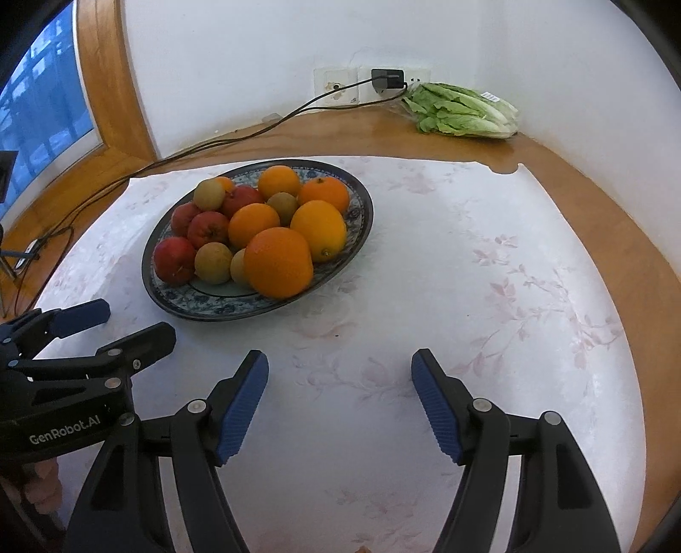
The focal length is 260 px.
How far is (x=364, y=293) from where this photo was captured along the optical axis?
0.152 metres

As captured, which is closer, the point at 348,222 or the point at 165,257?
the point at 165,257

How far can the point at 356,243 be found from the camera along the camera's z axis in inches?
6.02

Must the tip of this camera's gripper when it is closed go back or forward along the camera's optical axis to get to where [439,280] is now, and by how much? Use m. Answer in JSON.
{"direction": "forward", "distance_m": 0.024}

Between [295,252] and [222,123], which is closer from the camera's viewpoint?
[295,252]

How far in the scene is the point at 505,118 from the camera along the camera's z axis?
301 mm

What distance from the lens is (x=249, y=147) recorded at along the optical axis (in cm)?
34.1

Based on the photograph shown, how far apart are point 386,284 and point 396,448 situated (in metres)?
0.092

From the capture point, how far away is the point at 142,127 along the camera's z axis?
1.016ft

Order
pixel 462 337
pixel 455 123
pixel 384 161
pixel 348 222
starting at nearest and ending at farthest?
1. pixel 462 337
2. pixel 348 222
3. pixel 384 161
4. pixel 455 123

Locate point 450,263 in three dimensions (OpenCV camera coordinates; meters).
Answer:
(0.072, -0.014, 0.161)

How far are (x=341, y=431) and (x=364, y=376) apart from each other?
2.9cm

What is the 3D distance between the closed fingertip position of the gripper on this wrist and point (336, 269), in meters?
0.046

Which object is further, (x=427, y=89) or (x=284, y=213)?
(x=427, y=89)

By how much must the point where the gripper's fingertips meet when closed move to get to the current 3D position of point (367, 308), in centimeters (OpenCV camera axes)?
(1.4, -2.4, 1.6)

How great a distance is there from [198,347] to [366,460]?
0.356ft

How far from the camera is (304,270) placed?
12.1cm

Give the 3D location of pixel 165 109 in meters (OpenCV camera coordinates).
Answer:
(-0.321, -0.325, 0.316)

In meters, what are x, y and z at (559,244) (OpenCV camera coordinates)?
(0.186, -0.035, 0.163)

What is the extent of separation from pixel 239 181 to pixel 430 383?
0.762ft

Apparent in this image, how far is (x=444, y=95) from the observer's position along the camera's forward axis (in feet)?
1.068

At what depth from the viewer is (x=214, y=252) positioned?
141mm

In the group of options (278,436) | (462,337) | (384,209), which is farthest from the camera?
(384,209)

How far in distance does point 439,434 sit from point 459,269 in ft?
0.362

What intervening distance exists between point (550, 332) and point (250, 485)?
18.3 centimetres

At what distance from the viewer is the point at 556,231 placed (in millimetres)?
173

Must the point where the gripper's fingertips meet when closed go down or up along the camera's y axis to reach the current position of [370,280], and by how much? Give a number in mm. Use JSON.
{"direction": "up", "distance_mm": 40}
